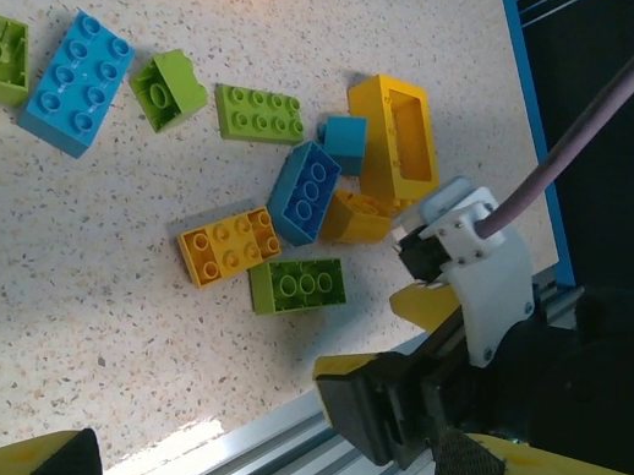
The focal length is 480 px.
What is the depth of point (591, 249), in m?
0.637
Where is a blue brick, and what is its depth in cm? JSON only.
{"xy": [69, 105], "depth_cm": 22.4}
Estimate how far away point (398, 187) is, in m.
0.359
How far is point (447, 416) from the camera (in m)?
0.214
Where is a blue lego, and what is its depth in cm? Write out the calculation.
Position in the image: (343, 135)
Edges: (342, 116), (342, 172)
Size in pixels = 172 - 116 = 56 px
True size ≈ 3.9 cm
Distance from the camera = focal length × true size / size in pixels = 480 × 3.9 / 56 = 33.4 cm
